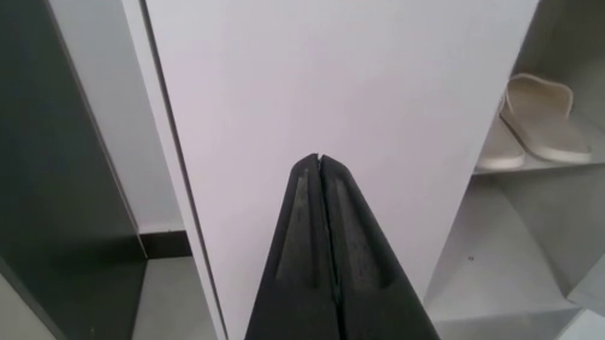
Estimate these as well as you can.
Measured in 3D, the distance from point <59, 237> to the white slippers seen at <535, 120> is 22.7 inches.
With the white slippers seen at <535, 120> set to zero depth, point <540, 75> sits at 4.3 inches.
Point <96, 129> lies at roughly 22.1 inches from the camera.
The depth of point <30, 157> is 15.7 inches.
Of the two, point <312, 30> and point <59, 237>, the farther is point <59, 237>.
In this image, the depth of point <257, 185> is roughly 12.5 inches.
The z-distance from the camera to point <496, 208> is 26.5 inches.
